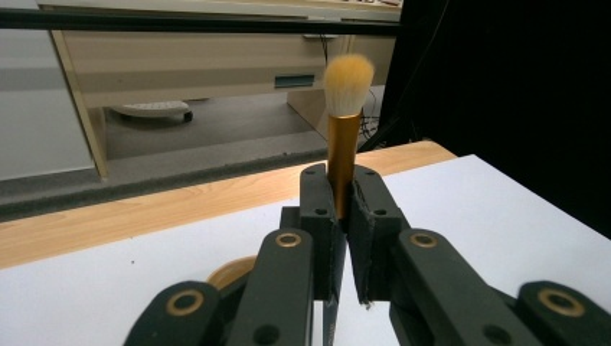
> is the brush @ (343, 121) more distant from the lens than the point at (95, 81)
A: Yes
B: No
B
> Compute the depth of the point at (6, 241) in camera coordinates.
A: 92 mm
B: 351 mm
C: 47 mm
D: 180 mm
B
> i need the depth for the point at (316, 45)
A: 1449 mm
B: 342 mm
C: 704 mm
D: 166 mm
A
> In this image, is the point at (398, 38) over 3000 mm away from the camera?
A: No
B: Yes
A
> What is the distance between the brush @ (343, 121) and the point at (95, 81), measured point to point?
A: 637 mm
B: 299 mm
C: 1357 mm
C
